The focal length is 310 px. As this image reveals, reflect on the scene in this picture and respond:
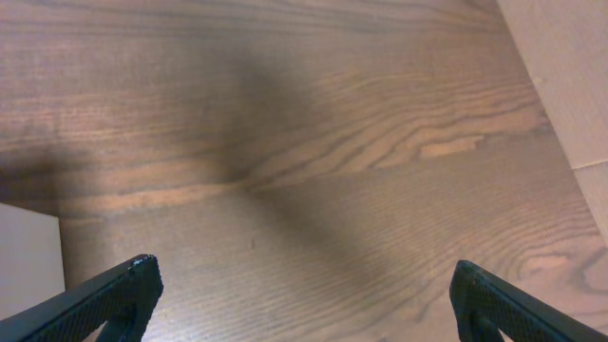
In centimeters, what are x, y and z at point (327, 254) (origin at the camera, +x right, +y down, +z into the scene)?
(2.8, 9.0, 33.0)

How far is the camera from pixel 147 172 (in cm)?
30.1

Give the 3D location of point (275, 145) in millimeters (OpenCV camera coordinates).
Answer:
(-29, -27, 348)

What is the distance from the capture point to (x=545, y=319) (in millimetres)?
61

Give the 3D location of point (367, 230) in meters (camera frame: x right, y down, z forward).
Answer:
(0.075, 0.069, 0.352)

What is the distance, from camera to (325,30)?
0.416m

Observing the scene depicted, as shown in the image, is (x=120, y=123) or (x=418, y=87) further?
(x=418, y=87)

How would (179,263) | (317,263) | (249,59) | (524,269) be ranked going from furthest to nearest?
(524,269) → (249,59) → (317,263) → (179,263)

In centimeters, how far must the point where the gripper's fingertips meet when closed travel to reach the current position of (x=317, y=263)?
23.9

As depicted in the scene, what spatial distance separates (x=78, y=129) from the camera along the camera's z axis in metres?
0.293

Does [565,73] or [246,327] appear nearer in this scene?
[246,327]

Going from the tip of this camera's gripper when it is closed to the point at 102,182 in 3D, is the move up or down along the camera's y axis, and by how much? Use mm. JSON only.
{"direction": "up", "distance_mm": 23}

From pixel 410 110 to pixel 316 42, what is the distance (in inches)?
6.18

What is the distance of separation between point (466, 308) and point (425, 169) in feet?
1.104

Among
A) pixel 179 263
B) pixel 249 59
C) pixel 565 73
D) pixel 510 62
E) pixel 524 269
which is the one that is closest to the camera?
pixel 179 263

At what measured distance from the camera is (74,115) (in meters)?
0.295

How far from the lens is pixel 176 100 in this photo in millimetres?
329

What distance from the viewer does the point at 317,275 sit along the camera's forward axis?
321 mm

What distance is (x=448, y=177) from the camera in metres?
0.408

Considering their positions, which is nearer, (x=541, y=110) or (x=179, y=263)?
(x=179, y=263)

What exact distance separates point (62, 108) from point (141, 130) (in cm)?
7.3

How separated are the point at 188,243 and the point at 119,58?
0.209m

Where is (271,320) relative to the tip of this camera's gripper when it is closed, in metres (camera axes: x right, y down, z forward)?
(-0.029, 0.111, 0.201)

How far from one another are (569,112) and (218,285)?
56.9 cm

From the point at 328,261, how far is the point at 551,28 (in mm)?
513

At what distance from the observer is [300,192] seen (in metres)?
0.341

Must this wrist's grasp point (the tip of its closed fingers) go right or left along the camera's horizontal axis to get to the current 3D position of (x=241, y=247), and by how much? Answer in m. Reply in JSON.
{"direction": "left", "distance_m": 0.059}
